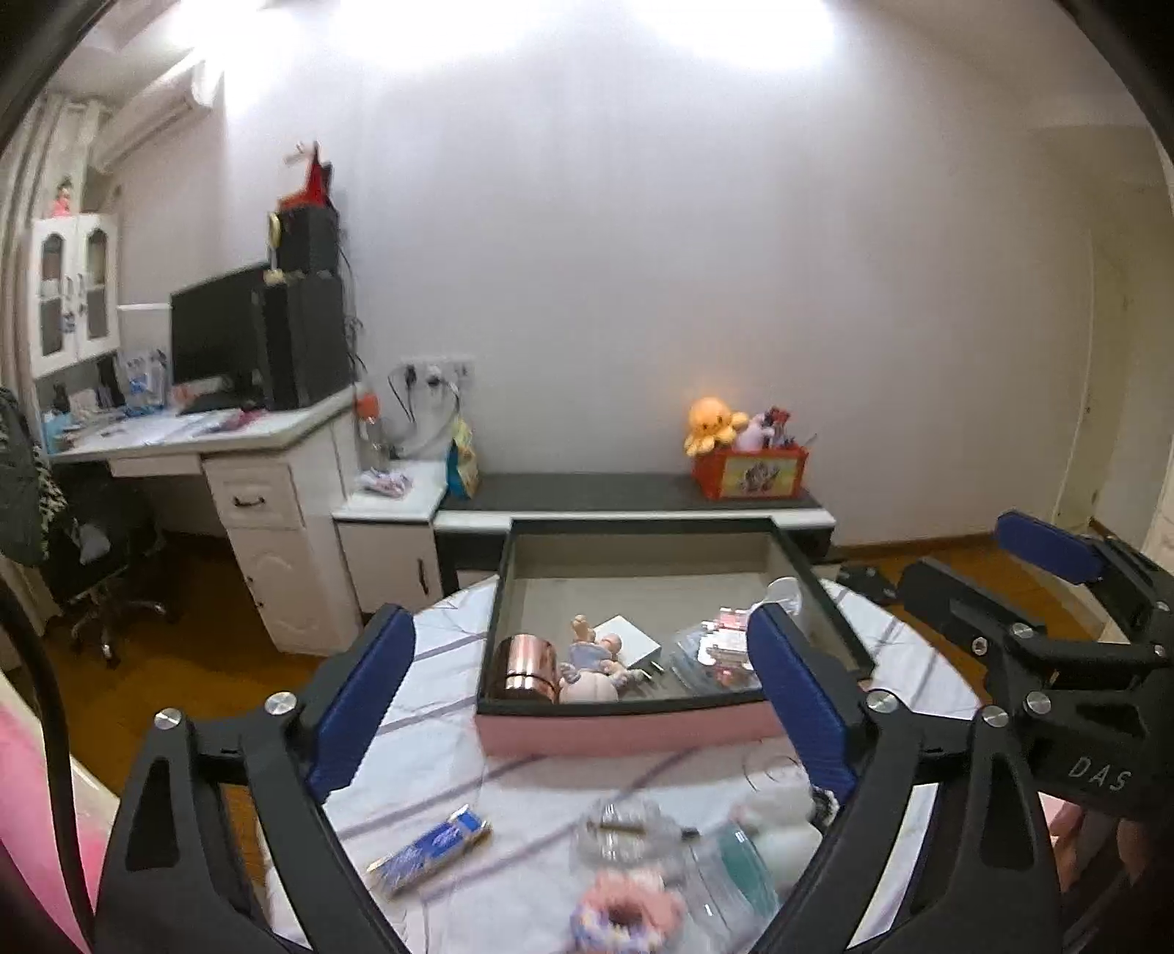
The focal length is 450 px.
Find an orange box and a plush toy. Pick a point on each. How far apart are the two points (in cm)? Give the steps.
Orange box: pixel (727, 475), depth ≈ 125.5 cm
Plush toy: pixel (715, 425), depth ≈ 124.4 cm
Offset across the image ≈ 14.5 cm
Depth offset = 125.5 - 124.4 = 1.1 cm
Distance = sqrt(offset across the image^2 + depth offset^2) = sqrt(14.5^2 + 1.1^2) = 14.5 cm
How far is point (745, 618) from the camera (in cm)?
29.3
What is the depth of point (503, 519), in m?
1.173
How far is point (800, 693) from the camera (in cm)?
7.8
